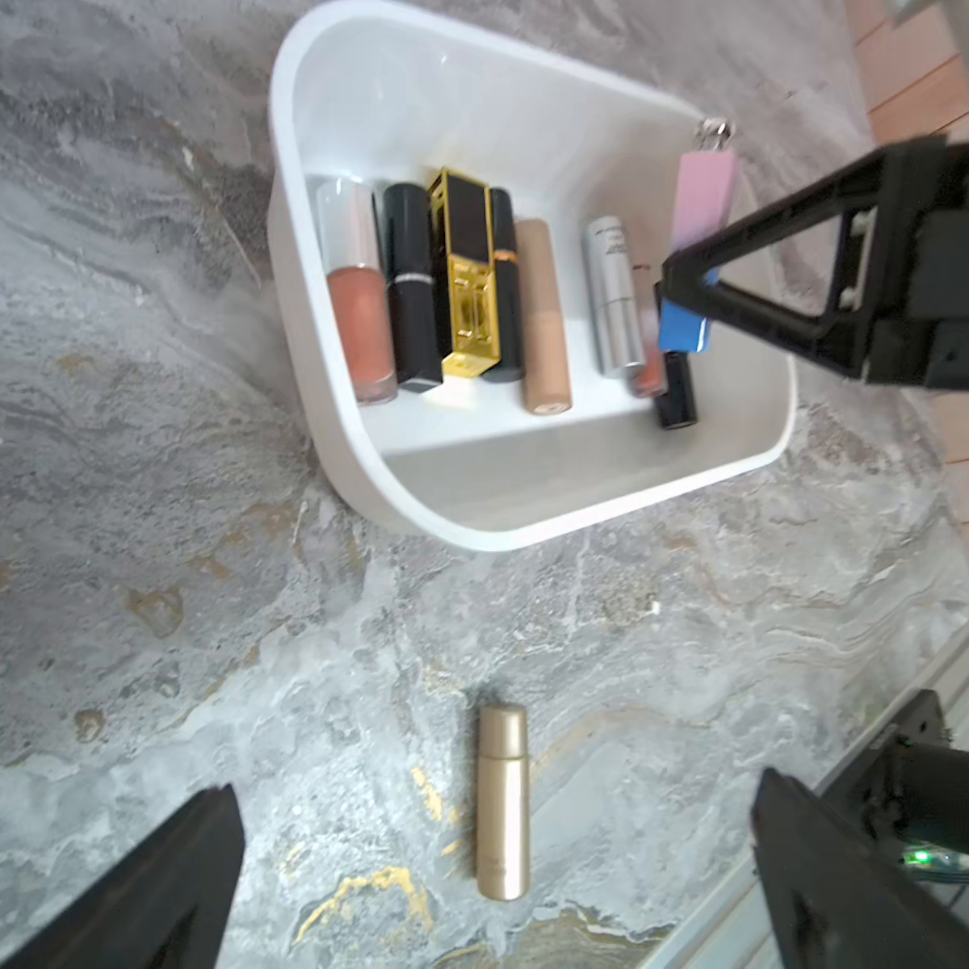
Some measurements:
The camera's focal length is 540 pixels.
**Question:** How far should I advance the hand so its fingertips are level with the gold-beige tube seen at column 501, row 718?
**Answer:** 9.0 cm

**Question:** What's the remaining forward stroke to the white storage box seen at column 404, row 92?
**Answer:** 17.2 cm

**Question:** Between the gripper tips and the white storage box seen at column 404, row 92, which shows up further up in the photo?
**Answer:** The white storage box seen at column 404, row 92

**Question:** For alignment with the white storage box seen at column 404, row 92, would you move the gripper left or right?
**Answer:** Left

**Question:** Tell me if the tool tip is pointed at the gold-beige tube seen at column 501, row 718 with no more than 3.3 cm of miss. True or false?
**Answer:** False

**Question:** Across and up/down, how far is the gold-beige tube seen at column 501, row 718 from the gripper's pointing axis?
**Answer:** Right by 0.2 cm, down by 8.0 cm

